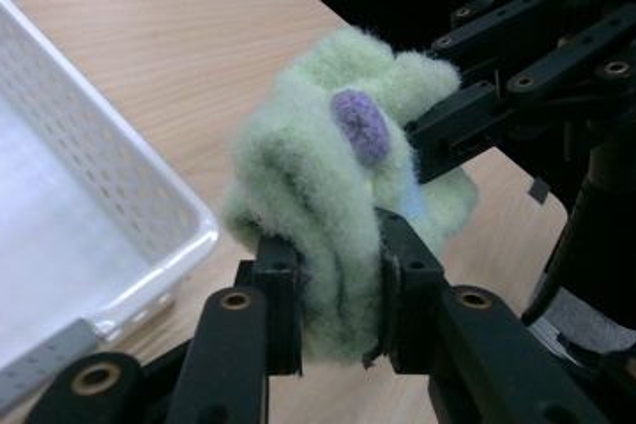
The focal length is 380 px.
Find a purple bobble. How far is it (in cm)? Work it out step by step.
Location: (355, 112)
Edge pixels: (344, 92), (382, 160)
Span in pixels = √((382 − 344)² + (160 − 92)²) = 78 px
Actual span ≈ 1.8 cm
Depth = focal length × actual span / span in pixels = 380 × 1.8 / 78 = 8.8 cm
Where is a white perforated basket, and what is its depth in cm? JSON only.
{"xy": [69, 227], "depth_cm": 23.1}
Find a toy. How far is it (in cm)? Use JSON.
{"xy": [327, 168], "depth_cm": 7.4}
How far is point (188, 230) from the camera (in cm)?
18.1
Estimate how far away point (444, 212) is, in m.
0.136
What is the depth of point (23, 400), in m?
0.116
